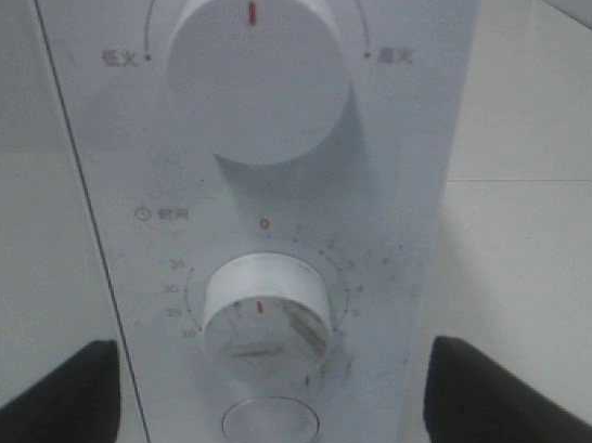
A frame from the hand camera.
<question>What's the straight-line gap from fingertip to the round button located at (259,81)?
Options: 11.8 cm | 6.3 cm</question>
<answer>6.3 cm</answer>
